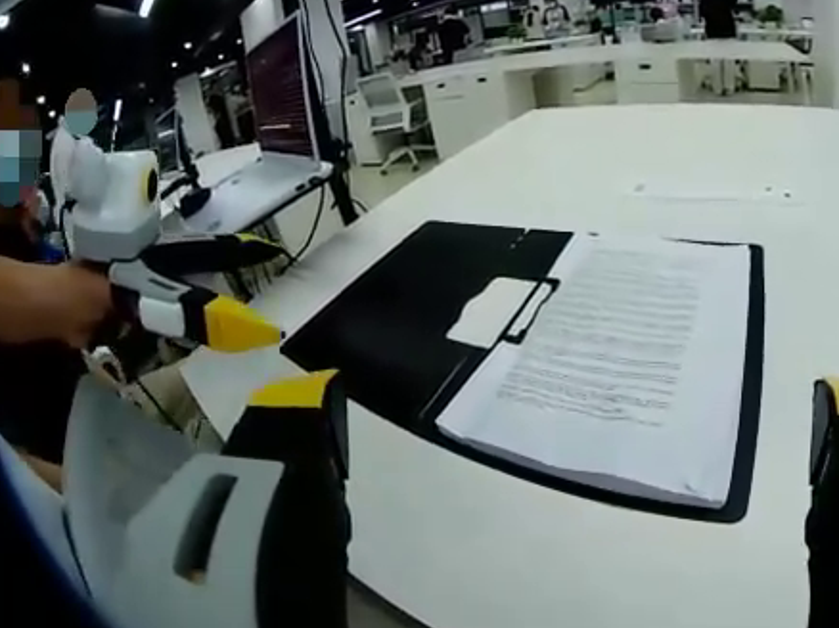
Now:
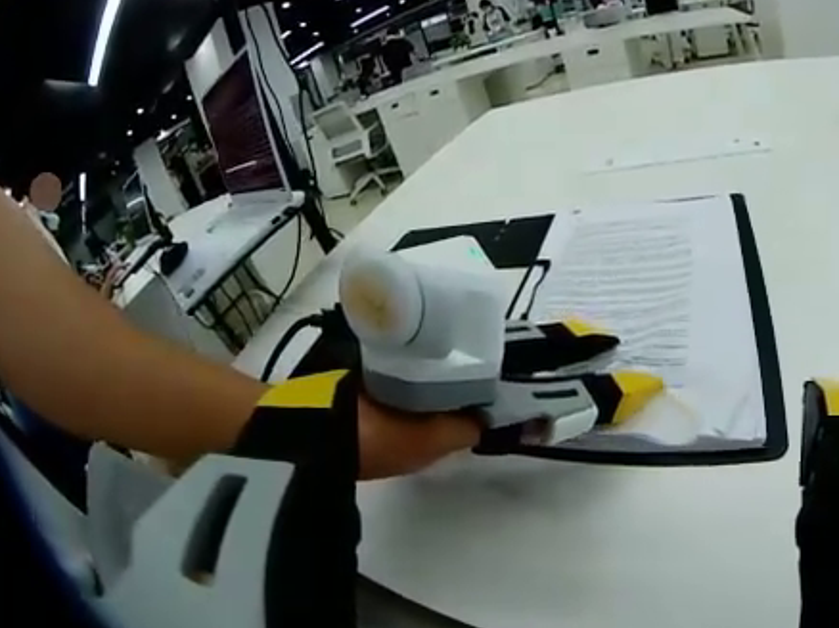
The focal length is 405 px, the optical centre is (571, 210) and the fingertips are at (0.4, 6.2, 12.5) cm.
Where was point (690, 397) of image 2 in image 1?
[666, 445]
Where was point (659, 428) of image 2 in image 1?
[630, 470]
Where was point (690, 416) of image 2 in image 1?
[662, 464]
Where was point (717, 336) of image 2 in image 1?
[705, 388]
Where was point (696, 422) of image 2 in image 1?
[667, 471]
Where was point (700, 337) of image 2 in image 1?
[687, 387]
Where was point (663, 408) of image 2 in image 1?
[638, 451]
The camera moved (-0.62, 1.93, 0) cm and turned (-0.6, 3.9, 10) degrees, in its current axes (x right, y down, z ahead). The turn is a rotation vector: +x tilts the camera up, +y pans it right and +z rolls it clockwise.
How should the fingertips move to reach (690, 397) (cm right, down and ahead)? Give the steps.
Match in image 1: (666, 445)
Lens distortion: too large to triangulate
Depth ≈ 23.5 cm
Right of the camera ≈ 7.7 cm
Down from the camera ≈ 12.1 cm
From the fingertips = (right, down, depth) − fingertips = (7.7, 12.1, 23.5) − (0.4, 6.2, 12.5) = (7.3, 5.9, 11.0) cm
Between the fingers? no
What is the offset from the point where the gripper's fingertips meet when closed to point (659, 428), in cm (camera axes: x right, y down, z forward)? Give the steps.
Match in image 1: (630, 470)
Lens distortion: too large to triangulate
Depth ≈ 22.2 cm
Right of the camera ≈ 5.5 cm
Down from the camera ≈ 13.6 cm
From the fingertips = (right, down, depth) − fingertips = (5.5, 13.6, 22.2) − (0.4, 6.2, 12.5) = (5.1, 7.4, 9.7) cm
Between the fingers? no
